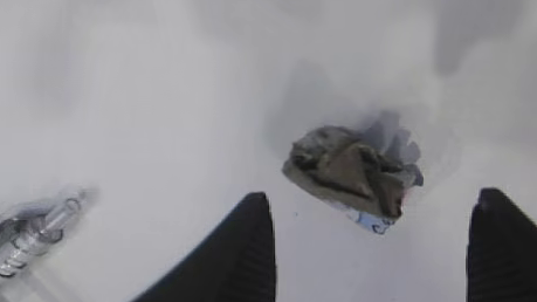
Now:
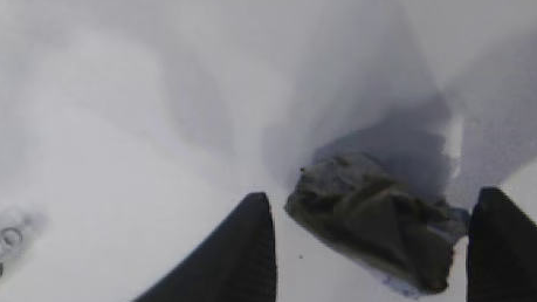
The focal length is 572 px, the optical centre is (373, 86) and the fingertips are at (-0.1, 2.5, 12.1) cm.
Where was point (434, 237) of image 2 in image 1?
[390, 178]
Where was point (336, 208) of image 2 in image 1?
[319, 164]
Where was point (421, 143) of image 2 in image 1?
[383, 119]
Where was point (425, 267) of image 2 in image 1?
[385, 200]
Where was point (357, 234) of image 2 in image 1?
[335, 181]
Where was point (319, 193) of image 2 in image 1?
[307, 156]
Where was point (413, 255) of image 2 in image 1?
[376, 192]
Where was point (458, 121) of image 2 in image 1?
[409, 100]
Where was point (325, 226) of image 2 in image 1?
[312, 179]
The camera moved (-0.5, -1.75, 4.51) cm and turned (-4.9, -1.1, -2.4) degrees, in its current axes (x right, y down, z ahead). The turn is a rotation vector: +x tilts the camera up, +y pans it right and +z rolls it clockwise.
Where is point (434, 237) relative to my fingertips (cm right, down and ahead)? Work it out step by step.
Match in image 1: (390, 178)
Lens distortion: small
Without the rotation = (390, 178) rotated by (4.9, 1.1, 2.4) degrees = (398, 129)
Disparity in y = 129 - 237 = -108 px
Pixels from centre = 129 - 86 = 43 px
Depth = (focal length * move down - pixels from centre * move ahead) / disparity = (572 * (-1.75) - 43 * 4.51) / (-108) = (-1001 - 193.93) / (-108) = -1194.93 / (-108) = 11.1 cm
Right of the camera = (x - centre x) * depth / focal length = (434 - 373) * 11.1 / 572 = 1.2 cm
Down from the camera = (y - centre y) * depth / focal length = (237 - 86) * 11.1 / 572 = 2.9 cm
Offset = (right, down, depth) - fingertips = (1.2, 2.9, 11.1) - (-0.1, 2.5, 12.1) = (1.3, 0.4, -1.0) cm
Would closing now pinch that exact spot? yes
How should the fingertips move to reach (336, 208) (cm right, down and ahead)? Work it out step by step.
Match in image 1: (319, 164)
Lens distortion: small
Without the rotation = (319, 164) rotated by (4.9, 1.1, 2.4) degrees = (328, 112)
Disparity in y = 112 - 208 = -96 px
Pixels from centre = 112 - 86 = 26 px
Depth = (focal length * move down - pixels from centre * move ahead) / disparity = (572 * (-1.75) - 26 * 4.51) / (-96) = (-1001 - 117.26) / (-96) = -1118.26 / (-96) = 11.6 cm
Right of the camera = (x - centre x) * depth / focal length = (336 - 373) * 11.6 / 572 = -0.8 cm
Down from the camera = (y - centre y) * depth / focal length = (208 - 86) * 11.6 / 572 = 2.5 cm
Offset = (right, down, depth) - fingertips = (-0.8, 2.5, 11.6) - (-0.1, 2.5, 12.1) = (-0.7, 0.0, -0.5) cm
Would closing now pinch that exact spot? yes
